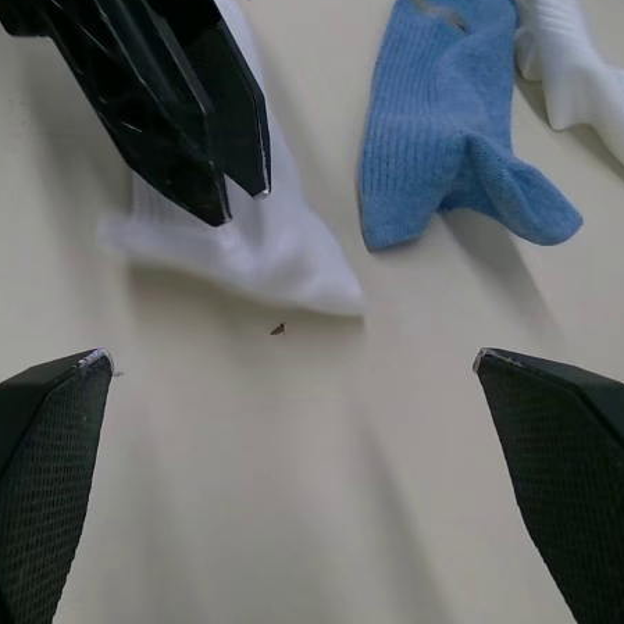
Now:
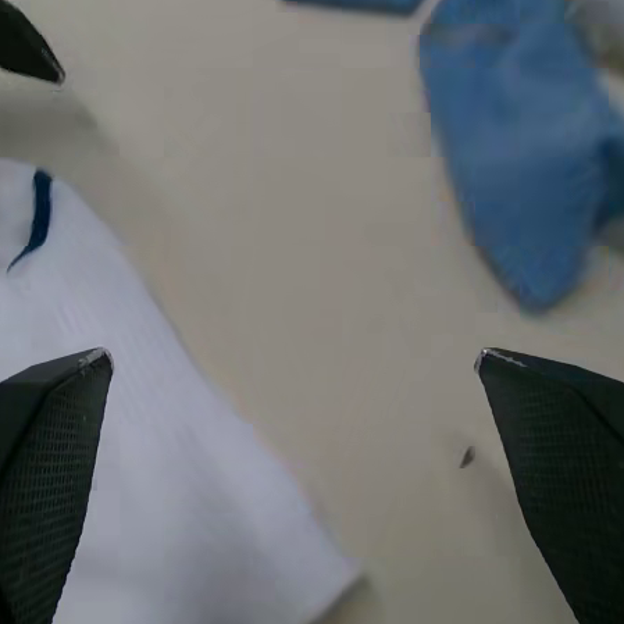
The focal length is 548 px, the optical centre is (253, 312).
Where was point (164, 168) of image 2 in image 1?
hidden
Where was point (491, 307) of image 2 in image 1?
[344, 232]
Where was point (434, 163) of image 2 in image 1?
[359, 107]
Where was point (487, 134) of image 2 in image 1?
[406, 101]
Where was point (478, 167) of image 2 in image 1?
[385, 124]
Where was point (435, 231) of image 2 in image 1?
[333, 160]
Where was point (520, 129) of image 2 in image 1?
[429, 108]
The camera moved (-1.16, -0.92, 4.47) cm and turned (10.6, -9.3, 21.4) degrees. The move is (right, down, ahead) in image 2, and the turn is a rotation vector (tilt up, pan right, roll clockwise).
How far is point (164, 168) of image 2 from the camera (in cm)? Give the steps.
In image 1: hidden, so can't triangulate
Depth ≈ 23.3 cm
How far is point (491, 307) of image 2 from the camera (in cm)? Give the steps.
In image 1: (344, 232)
Lens distortion: small
Corrected for the turn = (344, 232) rotated by (-10.6, 9.3, -21.4) degrees = (417, 286)
Parallax in x = 417 − 491 = -74 px
Pixels from centre = 417 − 253 = 164 px
Depth = (focal length × move right − pixels from centre × move ahead) / parallax = (548 × (-1.16) − 164 × 4.47) / (-74) = (-635.68 − 733.08) / (-74) = -1368.76 / (-74) = 18.5 cm
